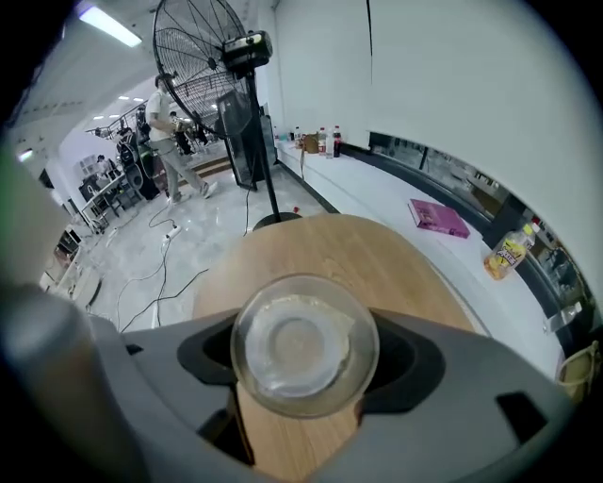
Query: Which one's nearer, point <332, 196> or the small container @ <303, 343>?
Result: That would be the small container @ <303, 343>.
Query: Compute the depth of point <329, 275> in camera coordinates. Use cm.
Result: That's 27.0cm.
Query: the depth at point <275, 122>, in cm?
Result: 178.6cm from the camera.
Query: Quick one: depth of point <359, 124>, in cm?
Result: 74.4cm from the camera.
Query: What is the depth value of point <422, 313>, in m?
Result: 0.198m.
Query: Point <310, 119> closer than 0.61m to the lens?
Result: No
